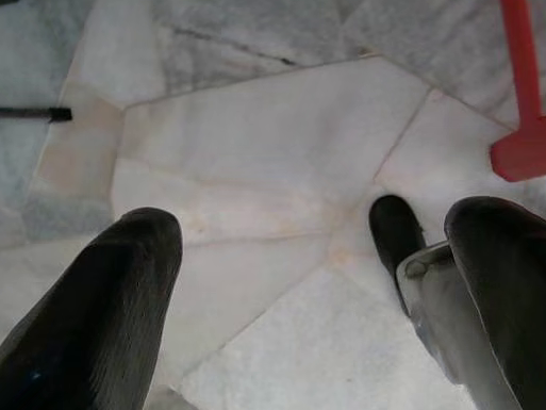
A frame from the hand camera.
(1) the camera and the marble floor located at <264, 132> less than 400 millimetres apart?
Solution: No.
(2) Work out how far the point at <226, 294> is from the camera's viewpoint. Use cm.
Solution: About 68.5 centimetres.
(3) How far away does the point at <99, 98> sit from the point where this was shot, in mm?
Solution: It's about 703 millimetres away.
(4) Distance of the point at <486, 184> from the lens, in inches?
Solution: About 23.8 inches.
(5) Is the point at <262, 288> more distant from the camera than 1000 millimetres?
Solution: No.
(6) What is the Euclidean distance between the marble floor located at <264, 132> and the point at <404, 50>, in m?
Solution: approx 0.237 metres
